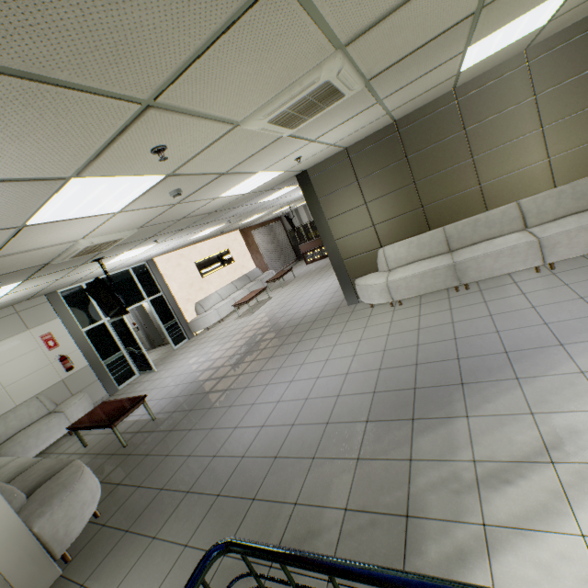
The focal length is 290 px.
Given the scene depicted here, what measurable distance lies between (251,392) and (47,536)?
285cm

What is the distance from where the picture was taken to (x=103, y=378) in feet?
27.7

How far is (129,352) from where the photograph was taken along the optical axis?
922cm

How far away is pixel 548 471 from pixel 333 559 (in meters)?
1.87

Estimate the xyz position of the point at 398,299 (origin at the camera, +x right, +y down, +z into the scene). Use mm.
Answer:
(2075, 101, 5852)

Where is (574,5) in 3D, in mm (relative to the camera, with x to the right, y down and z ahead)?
(3291, -3388, 3447)

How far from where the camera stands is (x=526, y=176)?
507cm

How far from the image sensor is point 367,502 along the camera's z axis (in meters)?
2.43

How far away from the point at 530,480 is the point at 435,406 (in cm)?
102

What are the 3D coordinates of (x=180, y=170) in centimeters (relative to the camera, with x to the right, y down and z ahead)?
(-121, -131, 312)

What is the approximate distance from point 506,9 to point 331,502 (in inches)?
187

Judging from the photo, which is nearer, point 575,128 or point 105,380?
point 575,128

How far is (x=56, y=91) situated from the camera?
1.38m

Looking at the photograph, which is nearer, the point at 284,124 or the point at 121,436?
the point at 284,124

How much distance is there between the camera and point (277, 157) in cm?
435

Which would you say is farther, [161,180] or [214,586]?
[161,180]

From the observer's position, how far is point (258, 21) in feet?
4.96

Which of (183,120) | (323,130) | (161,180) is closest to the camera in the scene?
(183,120)

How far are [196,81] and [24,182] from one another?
4.58 feet

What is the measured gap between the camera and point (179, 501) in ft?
11.0

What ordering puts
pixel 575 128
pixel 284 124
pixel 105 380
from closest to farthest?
pixel 284 124 → pixel 575 128 → pixel 105 380

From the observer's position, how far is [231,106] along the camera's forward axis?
2.25 meters

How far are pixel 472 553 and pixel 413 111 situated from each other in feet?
20.2
